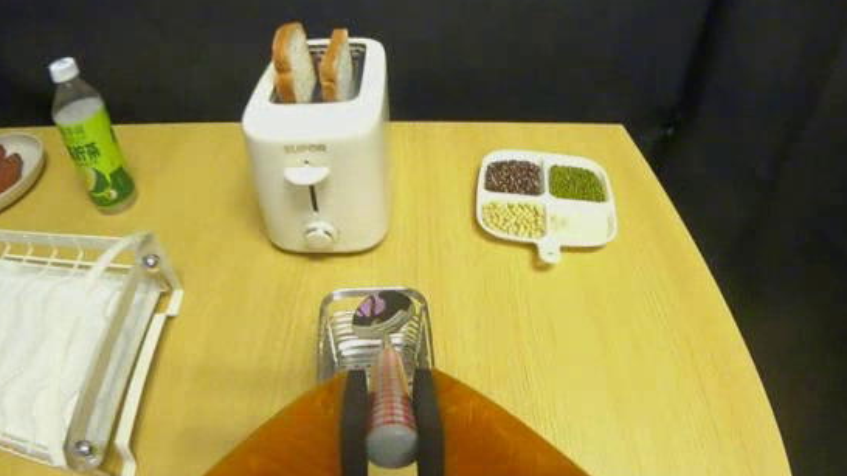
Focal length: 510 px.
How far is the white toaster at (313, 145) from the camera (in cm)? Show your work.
True size ≈ 12.2 cm
Endpoints: (247, 148), (389, 143)
Size in pixels = √((389 - 247)² + (148 - 143)²) = 142 px
Depth = focal length · true size / size in pixels = 510 · 12.2 / 142 = 43.8 cm
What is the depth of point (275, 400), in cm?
35.8
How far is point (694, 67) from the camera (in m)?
0.815
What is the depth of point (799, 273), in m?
0.649
